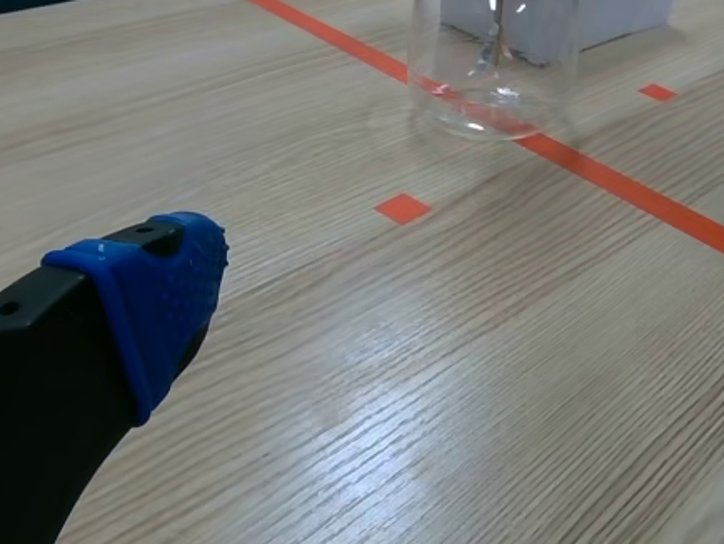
Where along the depth axis is the surface at column 291, row 141, counting from the camera? A rough figure will do. Say it as you would aloud.
fourteen inches
Which is farther away in this picture, the surface at column 716, row 516 or the surface at column 474, row 292?
the surface at column 474, row 292
Which has the larger depth value, the surface at column 361, row 541 or the surface at column 461, row 60?
the surface at column 461, row 60
Can you estimate how far the surface at column 291, row 141 is from the surface at column 514, row 49? A rough figure will do. Say it as you would aloud.
five inches
Tell me how far into the scene the surface at column 514, row 49 sits, measured from the camera. A rough figure will do. Say it as you would aloud.
thirteen inches
Please tell me the depth of the surface at column 207, row 514 as seen from the camera. A rough figure will do. Say it as you would aloud.
eight inches
